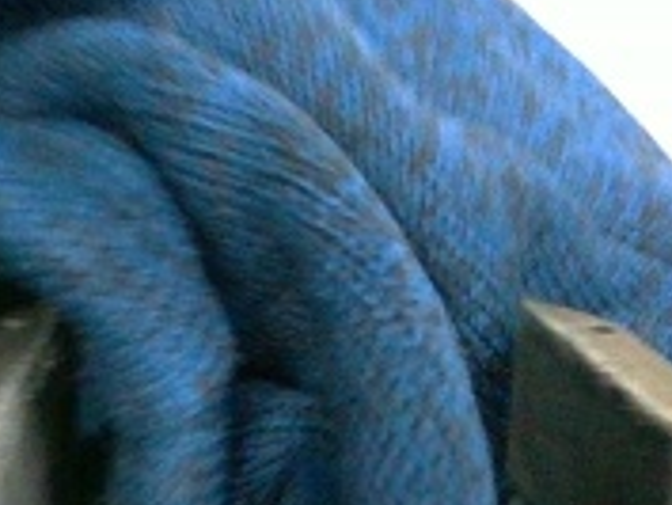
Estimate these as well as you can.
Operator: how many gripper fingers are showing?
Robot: two gripper fingers are showing, one on each side.
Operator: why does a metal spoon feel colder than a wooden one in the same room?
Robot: metal conducts heat away from your hand faster than wood does, so it feels colder.
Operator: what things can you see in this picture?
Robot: there's a bunched-up blue knit fabric, two gripper fingers at the edges and a bit of white background.
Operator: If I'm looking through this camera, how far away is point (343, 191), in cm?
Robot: 9
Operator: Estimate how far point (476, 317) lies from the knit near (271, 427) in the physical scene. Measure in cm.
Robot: 3
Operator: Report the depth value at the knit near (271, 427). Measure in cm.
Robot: 9
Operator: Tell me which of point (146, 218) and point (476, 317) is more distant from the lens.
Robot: point (476, 317)
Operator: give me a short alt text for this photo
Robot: close-up of folded blue knit fabric
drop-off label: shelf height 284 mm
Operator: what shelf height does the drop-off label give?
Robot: 284 mm
